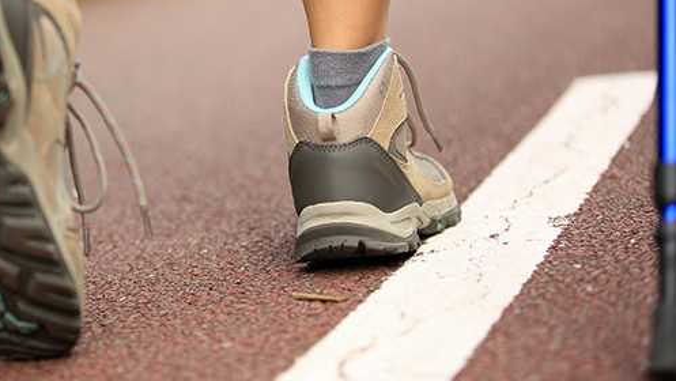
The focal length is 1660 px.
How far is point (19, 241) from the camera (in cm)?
110.5
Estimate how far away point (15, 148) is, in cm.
111.3
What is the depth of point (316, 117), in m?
1.33
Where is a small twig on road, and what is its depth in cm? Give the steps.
Position in the image: (317, 298)
Endpoints: (293, 295), (346, 300)
Size in pixels = sqrt((346 - 293)**2 + (300 - 295)**2) = 53 px
Actual size ~ 4.0 cm
Depth = focal length * actual size / size in pixels = 1660 * 4.0 / 53 = 125.3 cm
